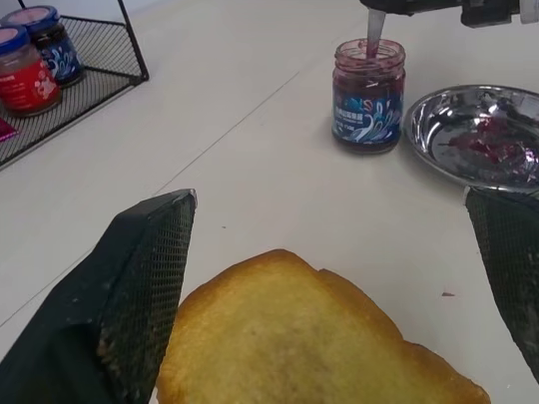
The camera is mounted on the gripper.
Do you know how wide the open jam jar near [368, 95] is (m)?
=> Something like 0.052 meters.
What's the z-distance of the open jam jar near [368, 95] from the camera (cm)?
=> About 28.4 centimeters from the camera.
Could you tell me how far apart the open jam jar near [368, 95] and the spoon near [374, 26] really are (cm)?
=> Looks like 4.9 centimeters.
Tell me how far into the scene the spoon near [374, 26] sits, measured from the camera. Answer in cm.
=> The spoon near [374, 26] sits about 27.9 centimeters away.
